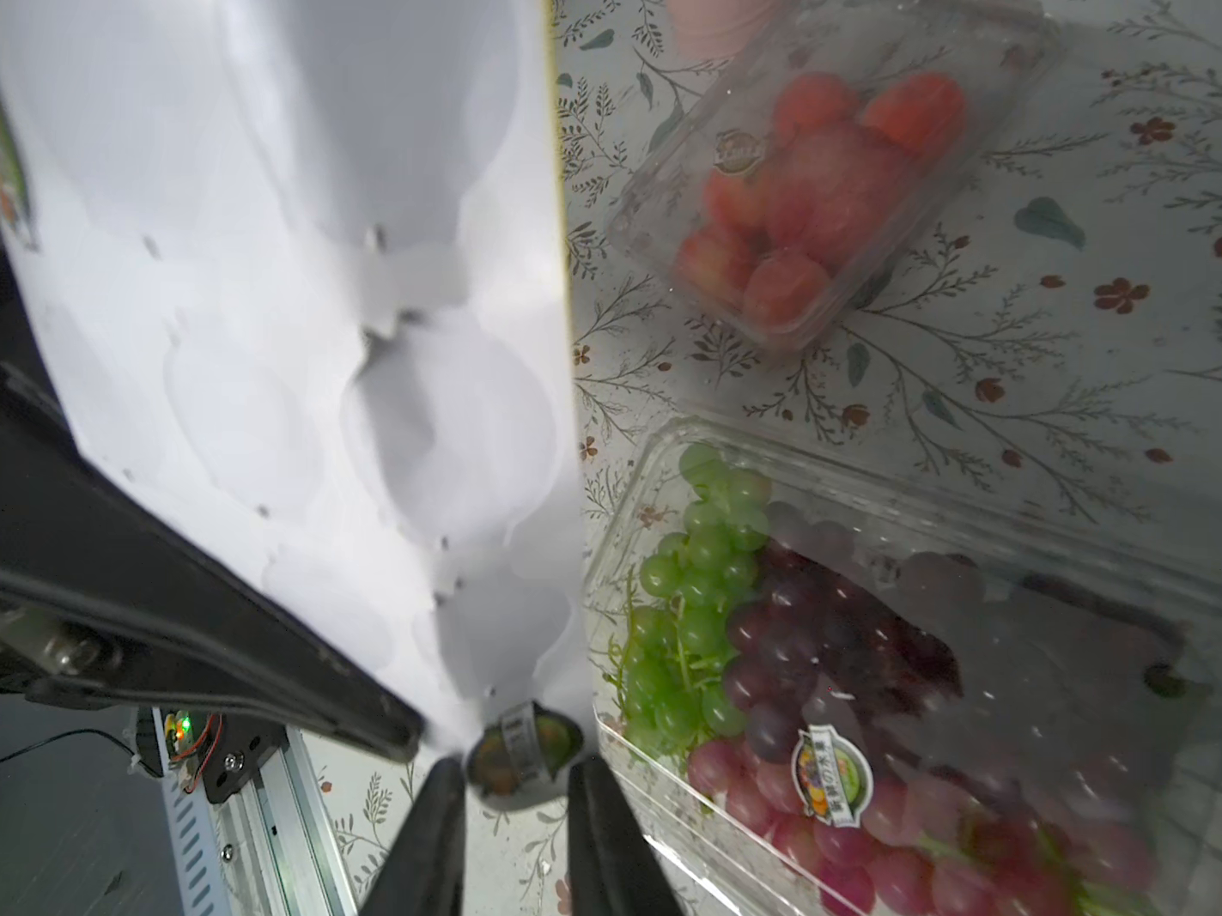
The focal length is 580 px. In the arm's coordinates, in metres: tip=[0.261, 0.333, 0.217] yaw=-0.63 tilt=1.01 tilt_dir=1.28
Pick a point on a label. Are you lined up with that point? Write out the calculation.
Label: pixel (829, 761)
Spot straight below the gripper: (529, 790)
Error right in the image ≈ 0.041 m
Error up in the image ≈ 0.005 m
Image right, in the arm's axes = (cos(yaw), sin(yaw)) = (cos(-0.63), sin(-0.63)) = (0.808, -0.589)
Image up, in the arm's axes = (-sin(yaw), cos(yaw)) = (0.589, 0.808)
Move = error right × image right + error up × image up = 0.041 × (0.808, -0.589) + 0.005 × (0.589, 0.808) = (0.036, -0.020) m
Goal = tip + move = (0.261, 0.333) + (0.036, -0.020) = (0.297, 0.313) m
Distance to move = √(0.036² + (-0.020)²) = 0.041 m
Lined up (within 0.02 m)? 0.041 ≥ 0.02, so no
